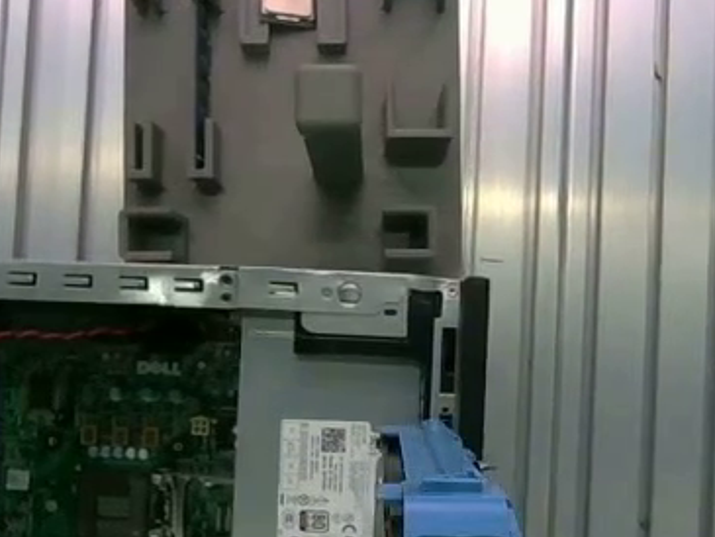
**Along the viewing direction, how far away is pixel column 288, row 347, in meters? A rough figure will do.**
Estimated at 0.33 m.

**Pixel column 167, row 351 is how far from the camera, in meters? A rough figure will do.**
That's 0.47 m.

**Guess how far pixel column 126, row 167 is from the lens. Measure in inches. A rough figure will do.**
The depth is 19 in.

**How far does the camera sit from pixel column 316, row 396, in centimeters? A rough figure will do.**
Estimated at 32 cm.

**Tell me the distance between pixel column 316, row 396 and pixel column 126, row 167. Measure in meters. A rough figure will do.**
Somewhere around 0.22 m.

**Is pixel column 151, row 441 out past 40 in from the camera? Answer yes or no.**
No.

